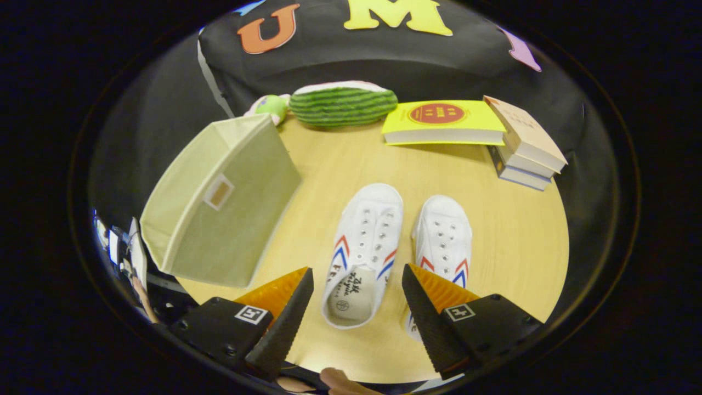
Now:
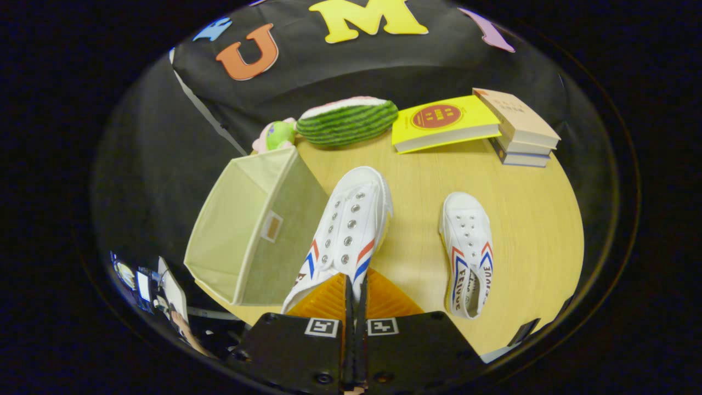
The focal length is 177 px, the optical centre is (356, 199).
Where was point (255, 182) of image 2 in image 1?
[228, 147]
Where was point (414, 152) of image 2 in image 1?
[404, 146]
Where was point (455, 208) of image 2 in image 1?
[435, 212]
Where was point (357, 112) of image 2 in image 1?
[352, 94]
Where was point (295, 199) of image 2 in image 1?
[254, 169]
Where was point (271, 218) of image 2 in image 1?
[220, 182]
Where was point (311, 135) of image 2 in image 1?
[300, 111]
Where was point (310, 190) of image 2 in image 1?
[276, 163]
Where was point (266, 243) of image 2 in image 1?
[208, 209]
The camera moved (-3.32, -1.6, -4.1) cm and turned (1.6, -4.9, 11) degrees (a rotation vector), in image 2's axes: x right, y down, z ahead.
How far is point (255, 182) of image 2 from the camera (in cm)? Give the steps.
In image 1: (228, 147)
Lens distortion: too large to triangulate
Estimated depth ≈ 36.8 cm
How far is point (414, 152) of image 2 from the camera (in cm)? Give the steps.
In image 1: (404, 146)
Lens distortion: too large to triangulate
Estimated depth ≈ 42.5 cm
